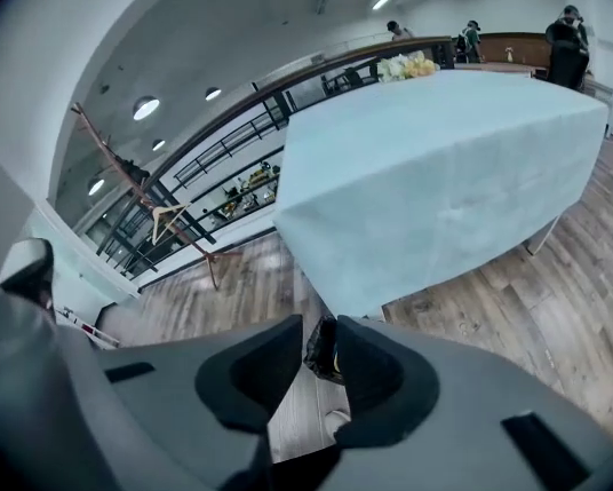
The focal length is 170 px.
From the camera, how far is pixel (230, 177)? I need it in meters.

Roughly 1.284 meters.

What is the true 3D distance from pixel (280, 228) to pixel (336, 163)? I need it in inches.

Roughly 4.1 inches.

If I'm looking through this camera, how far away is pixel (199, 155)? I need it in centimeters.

About 604.4 centimeters.

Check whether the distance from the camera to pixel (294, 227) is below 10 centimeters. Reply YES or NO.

NO.

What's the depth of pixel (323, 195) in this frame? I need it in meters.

Close to 0.165 meters.

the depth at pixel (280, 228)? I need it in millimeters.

I'd say 190 millimeters.

